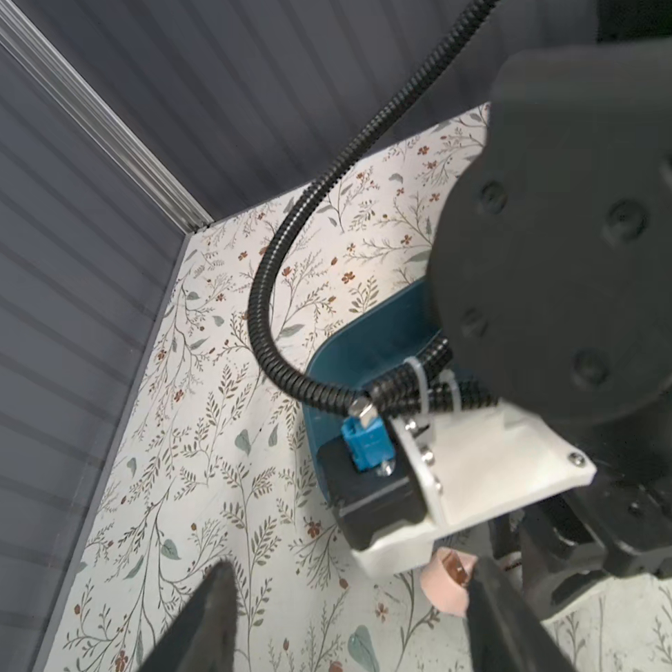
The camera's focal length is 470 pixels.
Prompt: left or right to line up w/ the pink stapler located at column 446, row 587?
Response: Right

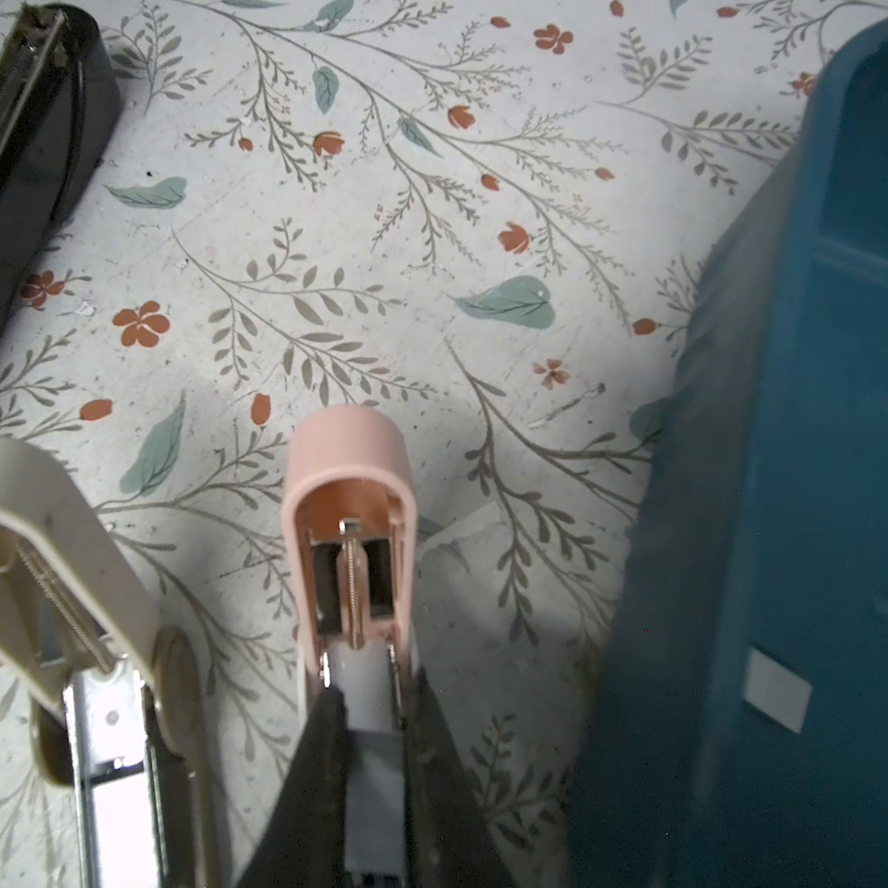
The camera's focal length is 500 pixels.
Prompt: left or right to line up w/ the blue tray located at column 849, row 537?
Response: Right

